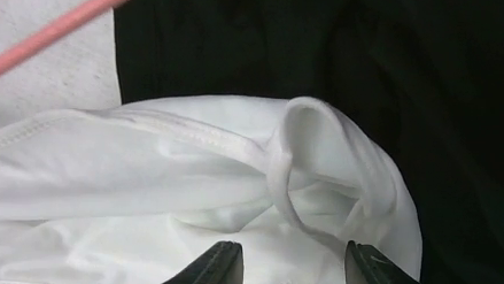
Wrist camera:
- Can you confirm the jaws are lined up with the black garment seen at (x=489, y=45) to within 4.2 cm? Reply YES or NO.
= NO
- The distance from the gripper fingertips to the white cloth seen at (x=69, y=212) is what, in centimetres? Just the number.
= 10.5
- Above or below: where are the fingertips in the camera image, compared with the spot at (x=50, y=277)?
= above
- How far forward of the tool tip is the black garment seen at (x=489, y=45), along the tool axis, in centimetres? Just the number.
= 1.1
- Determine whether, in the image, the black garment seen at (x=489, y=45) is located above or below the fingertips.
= above
